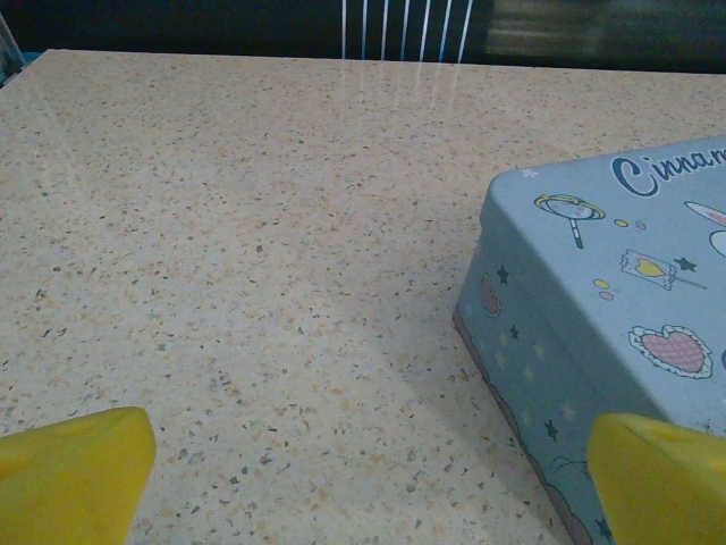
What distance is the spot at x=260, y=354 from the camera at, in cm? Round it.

About 19 cm

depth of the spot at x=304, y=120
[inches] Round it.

About 13 in

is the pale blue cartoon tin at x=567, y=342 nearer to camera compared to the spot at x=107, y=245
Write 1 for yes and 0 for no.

1

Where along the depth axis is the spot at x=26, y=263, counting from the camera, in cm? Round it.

About 22 cm

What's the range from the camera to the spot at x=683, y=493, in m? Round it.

About 0.07 m

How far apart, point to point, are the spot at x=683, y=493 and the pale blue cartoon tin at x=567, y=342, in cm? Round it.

About 6 cm

